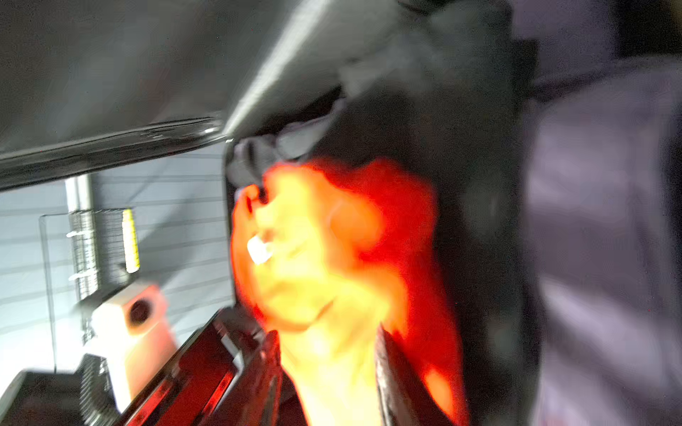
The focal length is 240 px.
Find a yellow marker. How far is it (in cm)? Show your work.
Position in the image: (129, 225)
Opposite edges: (127, 209), (133, 272)
Size in pixels = sqrt((133 - 127)**2 + (272 - 209)**2) = 63 px
Real size ~ 12.2 cm
Depth = focal length * real size / size in pixels = 240 * 12.2 / 63 = 46.5 cm
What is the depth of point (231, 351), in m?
0.25
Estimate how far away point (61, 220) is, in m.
0.53
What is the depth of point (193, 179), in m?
0.67
